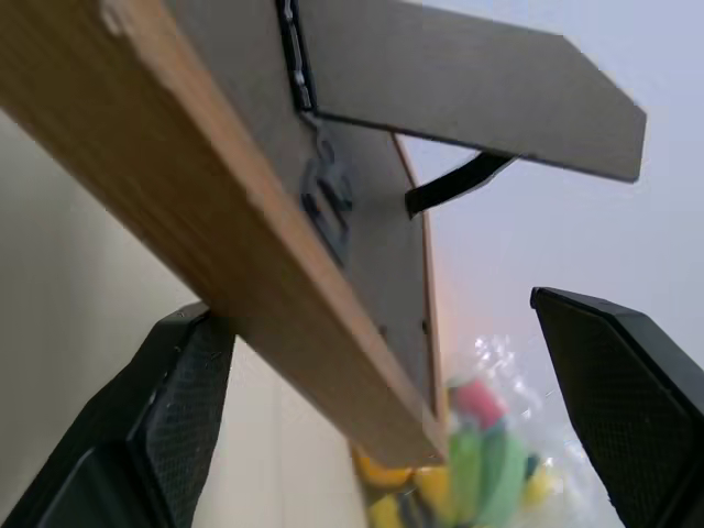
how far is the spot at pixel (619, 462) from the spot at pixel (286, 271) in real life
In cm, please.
~6.3 cm.
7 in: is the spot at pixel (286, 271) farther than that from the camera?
No.
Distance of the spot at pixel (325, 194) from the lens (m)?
~0.100 m.
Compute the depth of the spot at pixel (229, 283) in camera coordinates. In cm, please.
~7.6 cm.
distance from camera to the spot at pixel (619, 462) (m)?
~0.071 m.
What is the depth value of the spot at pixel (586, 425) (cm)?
~8.0 cm.
